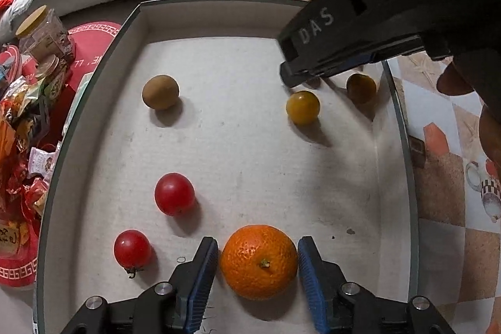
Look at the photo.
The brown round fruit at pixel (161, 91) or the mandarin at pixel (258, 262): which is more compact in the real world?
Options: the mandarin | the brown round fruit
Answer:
the brown round fruit
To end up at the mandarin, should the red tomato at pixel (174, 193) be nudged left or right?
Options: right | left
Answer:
right
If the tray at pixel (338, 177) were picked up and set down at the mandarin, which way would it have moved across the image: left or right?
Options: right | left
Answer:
left
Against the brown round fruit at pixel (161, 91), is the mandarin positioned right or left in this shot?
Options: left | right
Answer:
right
